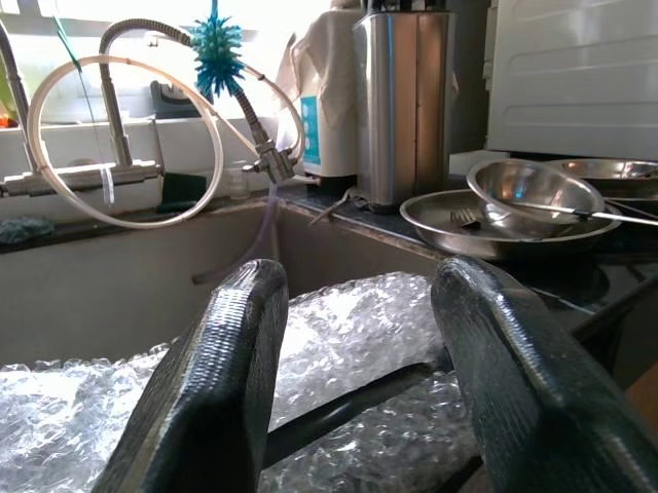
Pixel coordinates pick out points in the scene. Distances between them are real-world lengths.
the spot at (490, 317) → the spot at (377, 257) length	397 millimeters.
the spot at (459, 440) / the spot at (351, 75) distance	497 millimeters.
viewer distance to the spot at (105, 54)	512 millimeters.
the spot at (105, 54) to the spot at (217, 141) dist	176 millimeters.
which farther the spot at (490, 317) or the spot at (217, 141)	The spot at (217, 141).
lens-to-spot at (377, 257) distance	467 millimeters.
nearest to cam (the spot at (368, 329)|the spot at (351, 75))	The spot at (368, 329).
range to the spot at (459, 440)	182 millimeters.
